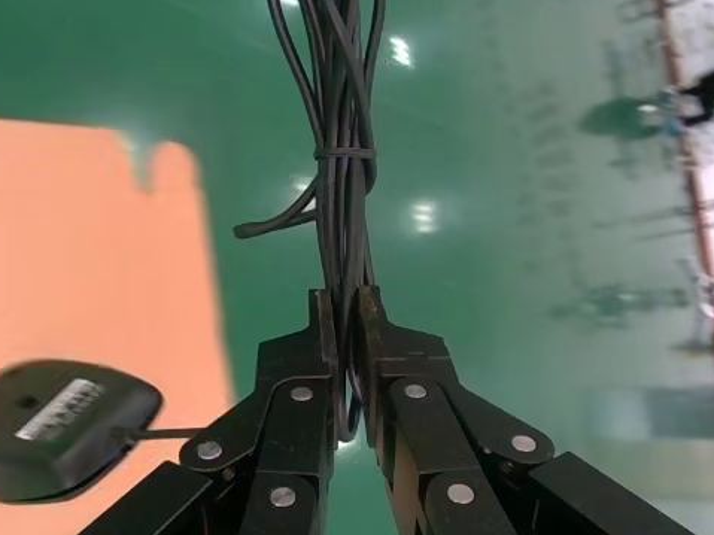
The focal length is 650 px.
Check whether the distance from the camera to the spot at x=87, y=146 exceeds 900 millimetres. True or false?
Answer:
False.
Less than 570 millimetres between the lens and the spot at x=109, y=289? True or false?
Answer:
True.
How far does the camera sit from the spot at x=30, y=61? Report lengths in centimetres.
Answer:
The range from the camera to the spot at x=30, y=61 is 44.8 centimetres.
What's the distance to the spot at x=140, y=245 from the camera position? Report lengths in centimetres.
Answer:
The z-distance from the camera to the spot at x=140, y=245 is 46.8 centimetres.
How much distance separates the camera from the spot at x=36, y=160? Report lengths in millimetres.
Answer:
Relative to the camera, the spot at x=36, y=160 sits at a depth of 421 millimetres.
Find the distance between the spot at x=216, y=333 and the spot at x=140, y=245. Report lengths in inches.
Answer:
The distance separating the spot at x=216, y=333 and the spot at x=140, y=245 is roughly 3.6 inches.
